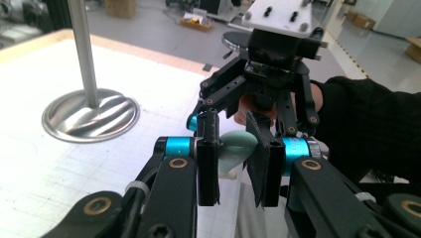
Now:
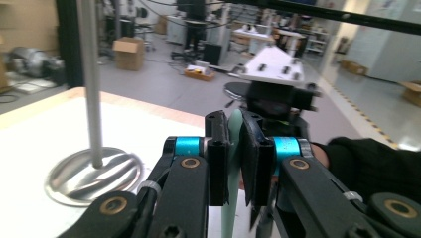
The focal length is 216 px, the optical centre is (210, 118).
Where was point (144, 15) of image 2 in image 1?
out of view
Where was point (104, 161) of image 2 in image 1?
[100, 102]
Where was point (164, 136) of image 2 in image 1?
[160, 80]
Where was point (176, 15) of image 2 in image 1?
out of view
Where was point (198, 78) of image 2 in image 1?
[195, 28]
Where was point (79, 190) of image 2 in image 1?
[78, 129]
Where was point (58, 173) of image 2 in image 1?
[54, 112]
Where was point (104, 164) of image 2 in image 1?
[100, 105]
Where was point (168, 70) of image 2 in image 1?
[163, 19]
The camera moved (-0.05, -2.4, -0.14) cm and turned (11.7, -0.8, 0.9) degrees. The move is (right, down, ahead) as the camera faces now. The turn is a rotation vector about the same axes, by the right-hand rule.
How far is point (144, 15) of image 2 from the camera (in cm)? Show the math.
Match in image 1: out of view, so can't triangulate
Depth ≈ 378.5 cm
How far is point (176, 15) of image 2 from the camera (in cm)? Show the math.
Match in image 1: out of view, so can't triangulate
Depth ≈ 362.4 cm
